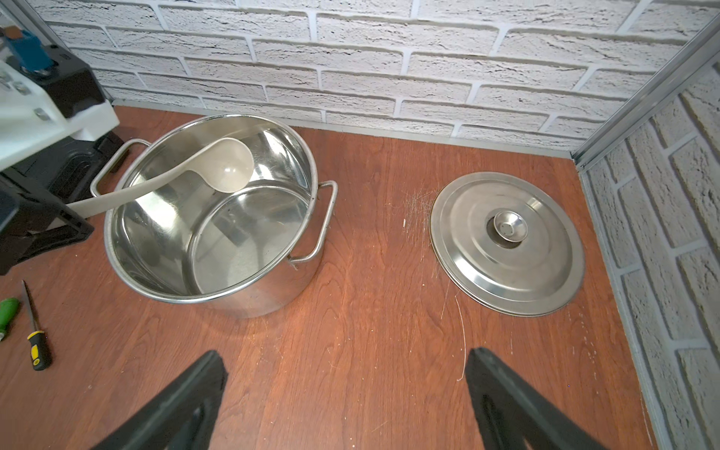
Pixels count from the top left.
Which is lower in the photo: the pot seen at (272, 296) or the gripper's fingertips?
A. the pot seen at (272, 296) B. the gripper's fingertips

B. the gripper's fingertips

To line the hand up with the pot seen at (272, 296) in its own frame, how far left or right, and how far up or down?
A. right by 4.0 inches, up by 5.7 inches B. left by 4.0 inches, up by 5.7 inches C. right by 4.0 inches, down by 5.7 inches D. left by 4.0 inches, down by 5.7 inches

D. left by 4.0 inches, down by 5.7 inches

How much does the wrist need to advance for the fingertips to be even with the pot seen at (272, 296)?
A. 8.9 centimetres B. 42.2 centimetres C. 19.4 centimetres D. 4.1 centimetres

C. 19.4 centimetres

